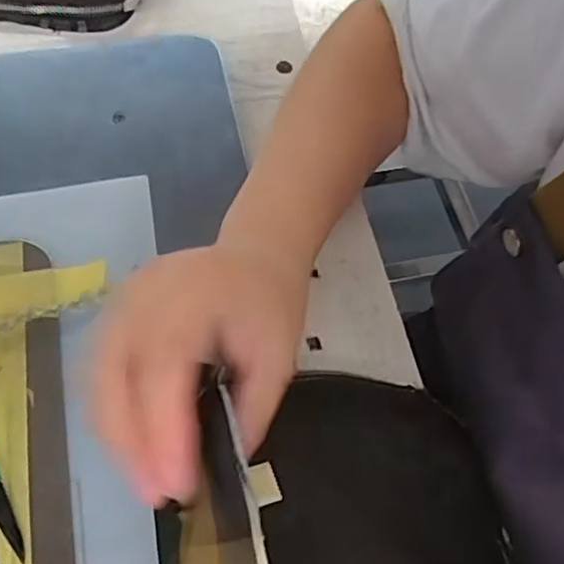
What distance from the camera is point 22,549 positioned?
0.293 metres

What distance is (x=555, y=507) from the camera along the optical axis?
0.254 metres

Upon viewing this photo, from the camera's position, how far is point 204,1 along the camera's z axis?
1.610 ft

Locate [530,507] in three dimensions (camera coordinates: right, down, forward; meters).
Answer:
(0.099, 0.090, 0.261)

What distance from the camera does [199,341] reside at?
0.680ft

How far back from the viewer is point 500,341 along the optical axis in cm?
27.0

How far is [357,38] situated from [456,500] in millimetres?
252

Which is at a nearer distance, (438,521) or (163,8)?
(438,521)

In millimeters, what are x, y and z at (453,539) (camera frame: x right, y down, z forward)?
(83, 126, 318)

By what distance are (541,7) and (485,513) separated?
9.45 inches

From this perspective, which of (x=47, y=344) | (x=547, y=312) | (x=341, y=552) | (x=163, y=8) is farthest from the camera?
(x=163, y=8)

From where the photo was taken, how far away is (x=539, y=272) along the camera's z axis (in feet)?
0.855

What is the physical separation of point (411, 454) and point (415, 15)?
0.232m

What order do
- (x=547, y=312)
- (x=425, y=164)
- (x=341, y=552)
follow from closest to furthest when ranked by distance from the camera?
(x=547, y=312), (x=341, y=552), (x=425, y=164)

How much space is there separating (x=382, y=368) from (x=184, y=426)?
0.186 metres

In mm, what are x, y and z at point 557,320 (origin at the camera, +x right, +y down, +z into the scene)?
(108, 15, 254)

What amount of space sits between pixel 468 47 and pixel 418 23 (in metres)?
0.041

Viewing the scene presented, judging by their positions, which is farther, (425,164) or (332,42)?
(425,164)

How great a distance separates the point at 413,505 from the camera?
32.2 centimetres

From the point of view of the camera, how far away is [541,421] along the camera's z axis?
0.260 metres

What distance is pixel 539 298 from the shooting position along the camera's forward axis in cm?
25.9

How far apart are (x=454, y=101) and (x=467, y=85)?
17 millimetres

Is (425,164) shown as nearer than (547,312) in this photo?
No
